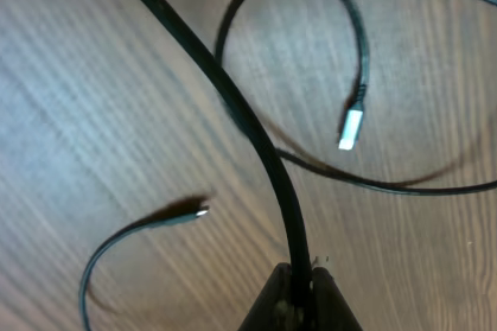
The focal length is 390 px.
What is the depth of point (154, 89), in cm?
21.0
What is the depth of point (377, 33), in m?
0.214
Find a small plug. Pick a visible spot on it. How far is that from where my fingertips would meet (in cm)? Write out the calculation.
Where the fingertips would meet: pixel (303, 284), depth ≈ 9.5 cm
Small plug: pixel (355, 115), depth ≈ 23.4 cm
Ahead = object depth − fingertip depth = 23.4 − 9.5 = 13.9 cm
Right of the fingertips ≈ 3.0 cm
Down from the fingertips ≈ -5.3 cm
Distance = √(ahead² + right² + down²) = √(13.9² + 3.0² + (-5.3)²) = 15.2 cm
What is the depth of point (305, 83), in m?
0.222
